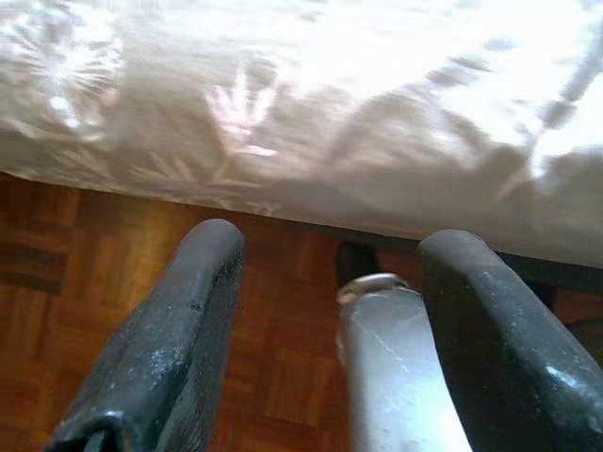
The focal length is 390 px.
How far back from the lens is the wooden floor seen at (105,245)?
724 mm
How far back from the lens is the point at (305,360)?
699 mm
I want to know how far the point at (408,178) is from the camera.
247 mm
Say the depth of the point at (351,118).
234 mm
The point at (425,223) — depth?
281 mm
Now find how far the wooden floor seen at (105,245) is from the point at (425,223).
648 mm
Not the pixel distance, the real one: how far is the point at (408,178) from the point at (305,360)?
535 mm
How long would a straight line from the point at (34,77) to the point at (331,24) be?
200 mm
